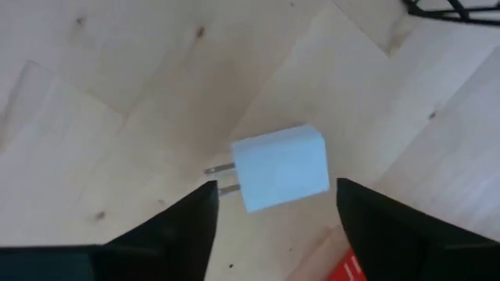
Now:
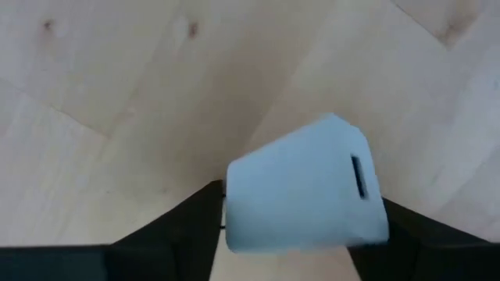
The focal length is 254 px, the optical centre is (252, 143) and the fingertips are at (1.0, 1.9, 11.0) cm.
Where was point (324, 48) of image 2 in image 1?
[299, 53]
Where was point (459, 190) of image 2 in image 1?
[391, 166]
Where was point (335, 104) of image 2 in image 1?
[303, 97]
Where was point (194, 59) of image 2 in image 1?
[199, 57]
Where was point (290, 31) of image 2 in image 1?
[275, 39]
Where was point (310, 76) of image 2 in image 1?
[287, 75]
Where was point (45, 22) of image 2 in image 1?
[77, 18]
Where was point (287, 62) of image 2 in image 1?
[270, 63]
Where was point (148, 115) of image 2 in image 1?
[159, 101]
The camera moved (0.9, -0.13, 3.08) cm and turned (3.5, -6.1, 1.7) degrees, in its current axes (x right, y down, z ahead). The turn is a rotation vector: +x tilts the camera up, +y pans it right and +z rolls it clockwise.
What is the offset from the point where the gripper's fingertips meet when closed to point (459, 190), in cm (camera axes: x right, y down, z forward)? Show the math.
In image 1: (391, 166)
Lens distortion: small
Without the rotation = (391, 166) rotated by (-3.5, 6.1, -1.7) degrees = (431, 179)
Parallax in x = 431 - 459 = -28 px
Pixels from centre = 431 - 252 = 179 px
Depth = (focal length * move right - pixels from centre * move ahead) / parallax = (254 * 0.9 - 179 * 3.08) / (-28) = (228.6 - 551.32) / (-28) = -322.72 / (-28) = 11.5 cm
Right of the camera = (x - centre x) * depth / focal length = (459 - 252) * 11.5 / 254 = 9.4 cm
Down from the camera = (y - centre y) * depth / focal length = (190 - 143) * 11.5 / 254 = 2.1 cm
Offset = (right, down, depth) - fingertips = (9.4, 2.1, 11.5) - (1.0, 1.9, 11.0) = (8.4, 0.2, 0.5) cm
Would the fingertips close on that exact spot? no
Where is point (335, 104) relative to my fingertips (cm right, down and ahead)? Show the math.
In image 1: (303, 97)
Lens distortion: small
Without the rotation = (303, 97) rotated by (-3.5, 6.1, -1.7) degrees = (330, 110)
Parallax in y = 110 - 104 = 6 px, too small to triangulate
Depth by eye: about 10.4 cm
Right of the camera = (x - centre x) * depth / focal length = (335 - 252) * 10.4 / 254 = 3.4 cm
Down from the camera = (y - centre y) * depth / focal length = (104 - 143) * 10.4 / 254 = -1.6 cm
Offset = (right, down, depth) - fingertips = (3.4, -1.6, 10.4) - (1.0, 1.9, 11.0) = (2.4, -3.5, -0.6) cm
Would the fingertips close on that exact spot? no
